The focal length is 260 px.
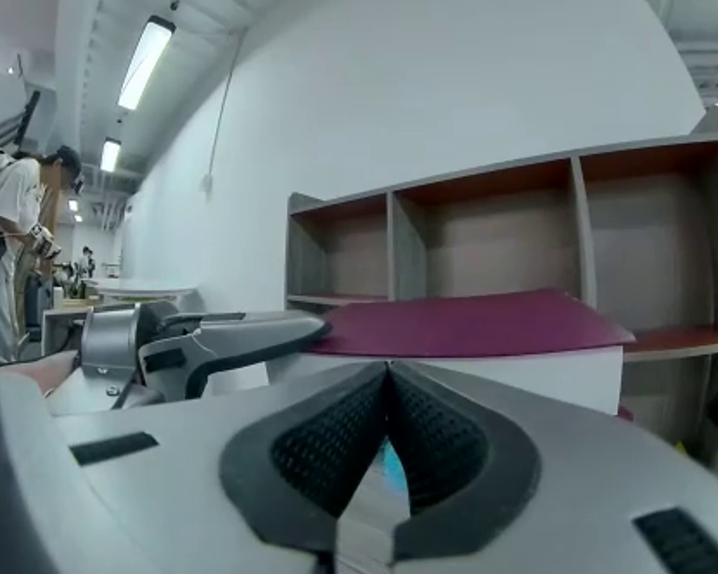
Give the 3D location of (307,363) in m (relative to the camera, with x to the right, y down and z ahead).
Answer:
(-0.031, 0.047, 0.159)

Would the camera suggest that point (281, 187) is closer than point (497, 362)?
No

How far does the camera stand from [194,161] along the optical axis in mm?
1546

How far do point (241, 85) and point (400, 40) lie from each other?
44.57 inches

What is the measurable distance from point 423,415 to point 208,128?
6.610 feet

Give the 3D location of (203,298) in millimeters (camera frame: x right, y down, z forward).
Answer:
(-836, 80, 1343)

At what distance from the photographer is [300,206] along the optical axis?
2.164 ft

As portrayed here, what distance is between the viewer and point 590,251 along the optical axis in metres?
0.25

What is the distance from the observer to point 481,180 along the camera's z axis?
36.7 cm

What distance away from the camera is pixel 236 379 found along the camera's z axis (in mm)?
1122

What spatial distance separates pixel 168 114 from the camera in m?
2.26

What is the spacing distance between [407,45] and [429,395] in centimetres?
87.5

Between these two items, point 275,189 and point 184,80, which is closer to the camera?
point 275,189

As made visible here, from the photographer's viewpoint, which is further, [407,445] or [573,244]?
[573,244]

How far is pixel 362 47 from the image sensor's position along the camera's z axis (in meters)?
0.66

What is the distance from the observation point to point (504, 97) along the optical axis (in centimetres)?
41.7

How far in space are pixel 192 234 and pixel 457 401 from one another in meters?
1.77

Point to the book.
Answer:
[485, 318]
